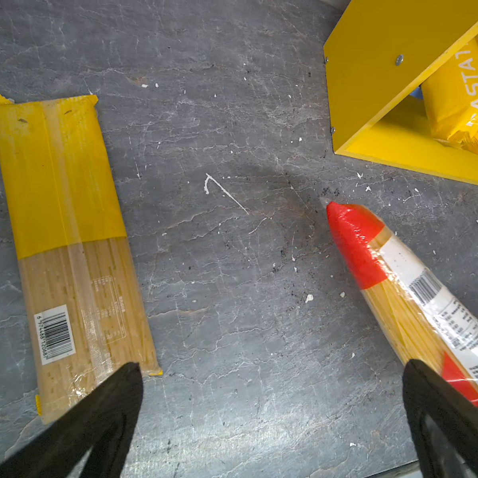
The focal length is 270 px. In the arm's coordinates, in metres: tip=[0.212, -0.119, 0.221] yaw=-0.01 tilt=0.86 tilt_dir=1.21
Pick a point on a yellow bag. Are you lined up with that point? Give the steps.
Yellow bag: at (70, 231)
Going straight down, the gripper lands at: (196, 344)
Error right in the image ≈ -0.120 m
Error up in the image ≈ 0.091 m
Image right, in the arm's axes = (cos(yaw), sin(yaw)) = (cos(-0.01), sin(-0.01)) = (1.000, -0.010)
Image up, in the arm's axes = (-sin(yaw), cos(yaw)) = (0.010, 1.000)
Move = error right × image right + error up × image up = -0.120 × (1.000, -0.010) + 0.091 × (0.010, 1.000) = (-0.119, 0.092) m
New position = tip + move = (0.212, -0.119) + (-0.119, 0.092) = (0.093, -0.027) m
Distance to move = √((-0.119)² + 0.092²) = 0.150 m
Lined up (within 0.02 m)? 0.150 ≥ 0.02, so no
